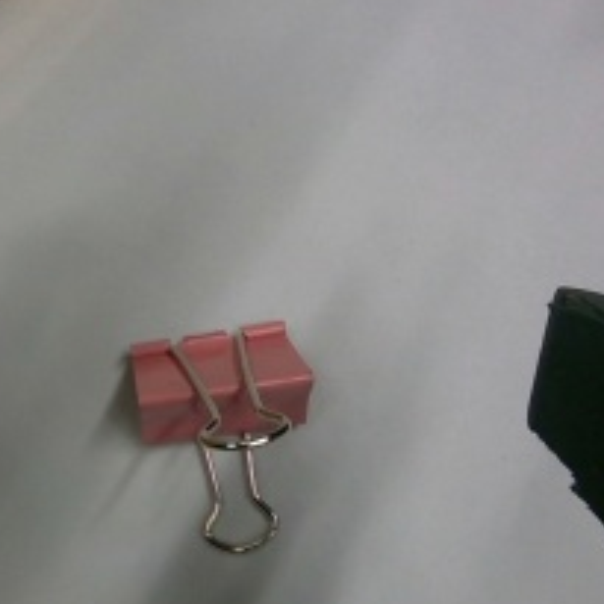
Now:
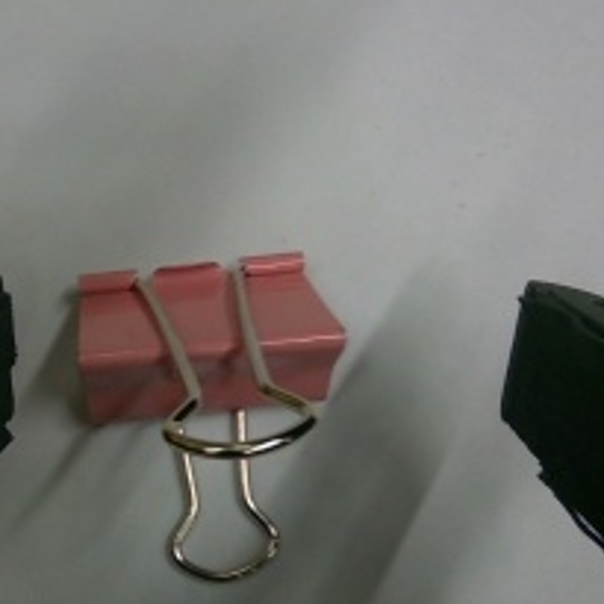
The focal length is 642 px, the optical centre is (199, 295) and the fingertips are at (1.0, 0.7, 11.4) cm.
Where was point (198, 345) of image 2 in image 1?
[216, 388]
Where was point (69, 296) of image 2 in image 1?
[124, 358]
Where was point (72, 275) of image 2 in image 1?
[125, 344]
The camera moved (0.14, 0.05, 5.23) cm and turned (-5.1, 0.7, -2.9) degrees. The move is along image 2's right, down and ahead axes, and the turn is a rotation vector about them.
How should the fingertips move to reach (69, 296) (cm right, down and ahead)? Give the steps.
Same point in image 1: (124, 358)
Lens distortion: small
Without the rotation = (124, 358) rotated by (5.1, -0.7, 2.9) degrees = (115, 297)
Parallax in x = 115 - 69 = 46 px
Pixels from centre = 115 - 199 = -84 px
Depth = (focal length * move right - pixels from centre * move ahead) / parallax = (642 * 0.14 - (-84) * 5.23) / 46 = (89.88 - (-439.32)) / 46 = 529.2 / 46 = 11.5 cm
Right of the camera = (x - centre x) * depth / focal length = (69 - 199) * 11.5 / 642 = -2.3 cm
Down from the camera = (y - centre y) * depth / focal length = (296 - 295) * 11.5 / 642 = 0.0 cm
From the fingertips = (right, down, depth) - fingertips = (-2.3, 0.0, 11.5) - (1.0, 0.7, 11.4) = (-3.3, -0.7, 0.1) cm
Between the fingers? maybe
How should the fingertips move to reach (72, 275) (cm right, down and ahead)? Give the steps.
Same point in image 1: (125, 344)
Lens distortion: small
Without the rotation = (125, 344) rotated by (5.1, -0.7, 2.9) degrees = (116, 283)
Parallax in x = 116 - 72 = 44 px
Pixels from centre = 116 - 199 = -83 px
Depth = (focal length * move right - pixels from centre * move ahead) / parallax = (642 * 0.14 - (-83) * 5.23) / 44 = (89.88 - (-434.09)) / 44 = 523.97 / 44 = 11.9 cm
Right of the camera = (x - centre x) * depth / focal length = (72 - 199) * 11.9 / 642 = -2.4 cm
Down from the camera = (y - centre y) * depth / focal length = (275 - 295) * 11.9 / 642 = -0.4 cm
From the fingertips = (right, down, depth) - fingertips = (-2.4, -0.4, 11.9) - (1.0, 0.7, 11.4) = (-3.4, -1.1, 0.5) cm
Between the fingers? maybe
